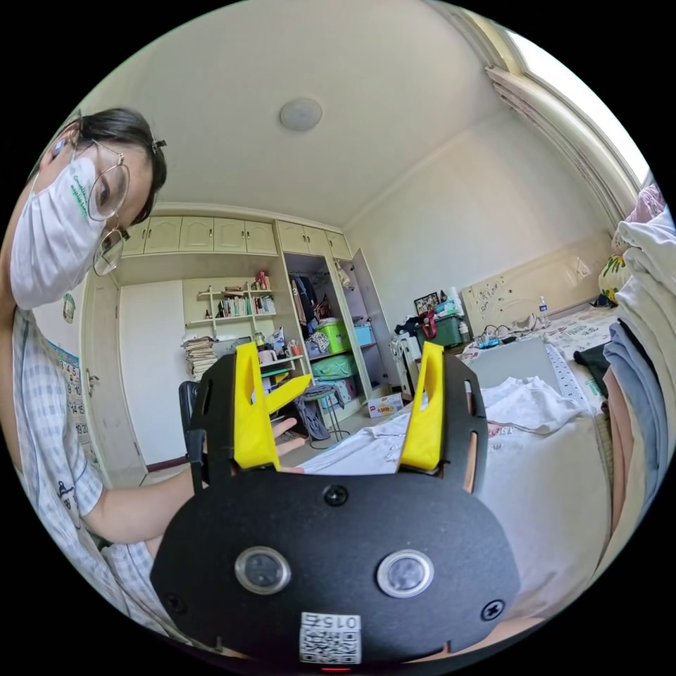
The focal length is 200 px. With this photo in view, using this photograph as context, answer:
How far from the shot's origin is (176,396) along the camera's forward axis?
255.0 centimetres

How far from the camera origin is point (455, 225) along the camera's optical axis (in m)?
2.79

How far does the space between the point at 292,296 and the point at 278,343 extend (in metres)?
0.91

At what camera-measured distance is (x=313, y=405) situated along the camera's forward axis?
9.628 feet

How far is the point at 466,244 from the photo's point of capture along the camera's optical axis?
8.995 feet

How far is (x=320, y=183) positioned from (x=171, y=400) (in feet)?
15.78

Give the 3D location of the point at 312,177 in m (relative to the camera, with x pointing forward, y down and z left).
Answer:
(2.985, -3.150, 0.526)

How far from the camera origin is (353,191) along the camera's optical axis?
3.56 m

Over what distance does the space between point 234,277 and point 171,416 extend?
2.91 m

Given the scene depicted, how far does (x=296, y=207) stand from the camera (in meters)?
3.61

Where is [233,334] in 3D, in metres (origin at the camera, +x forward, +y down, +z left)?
(3.404, -0.184, 1.992)

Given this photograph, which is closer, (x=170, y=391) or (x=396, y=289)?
(x=170, y=391)

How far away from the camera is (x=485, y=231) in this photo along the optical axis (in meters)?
2.45

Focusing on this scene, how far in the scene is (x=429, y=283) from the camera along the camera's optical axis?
337.5 cm

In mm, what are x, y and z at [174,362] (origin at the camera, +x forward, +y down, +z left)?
(2702, 326, 2827)

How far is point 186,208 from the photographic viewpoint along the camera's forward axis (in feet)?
7.82

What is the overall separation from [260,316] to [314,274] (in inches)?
64.72

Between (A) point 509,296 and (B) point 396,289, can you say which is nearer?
(A) point 509,296

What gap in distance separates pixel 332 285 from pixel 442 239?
2337mm

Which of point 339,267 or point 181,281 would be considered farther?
point 339,267

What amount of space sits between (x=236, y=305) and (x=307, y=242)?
196.4 centimetres
